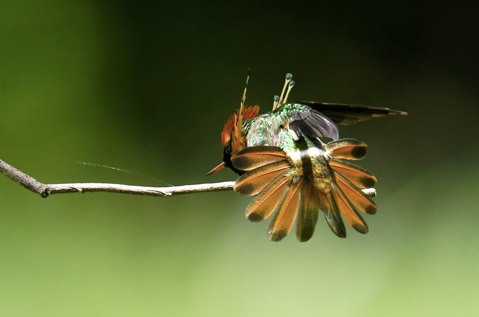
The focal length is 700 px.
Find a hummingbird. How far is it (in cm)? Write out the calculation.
Location: (300, 163)
Opposite edges: (228, 119), (375, 213)
Apparent size = √((375 − 228)² + (213 − 119)²) = 174 px
True size ≈ 5.0 cm
Depth = focal length × true size / apparent size = 700 × 5.0 / 174 = 20.1 cm
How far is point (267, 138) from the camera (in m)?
0.213
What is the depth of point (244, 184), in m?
0.194
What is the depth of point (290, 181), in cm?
20.0
